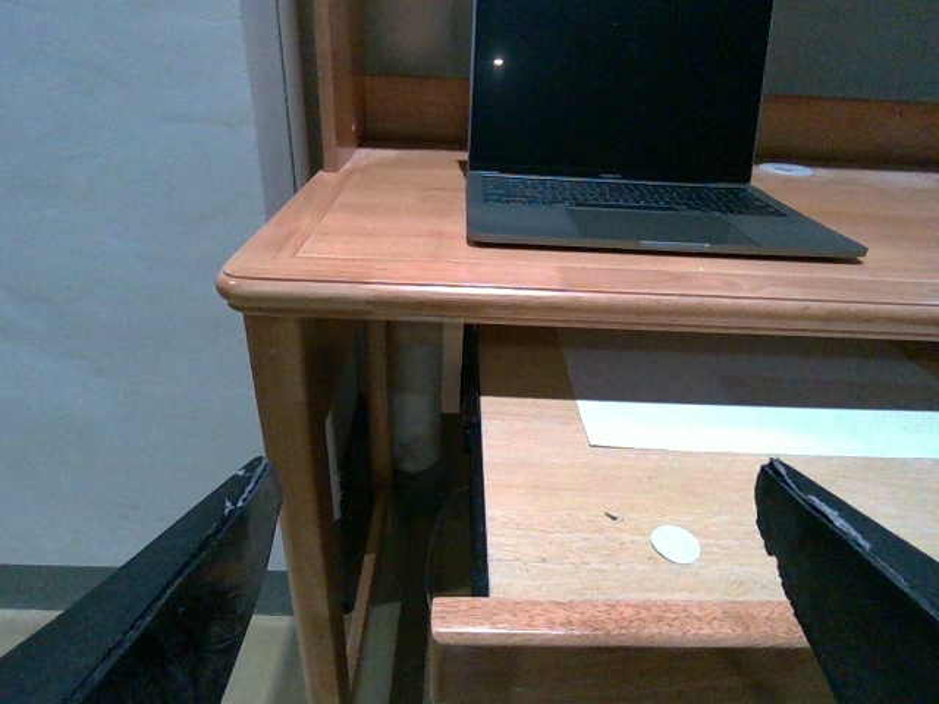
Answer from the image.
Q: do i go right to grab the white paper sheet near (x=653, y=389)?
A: yes
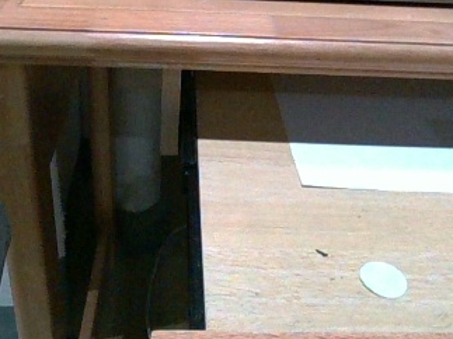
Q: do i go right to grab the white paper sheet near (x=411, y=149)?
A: yes
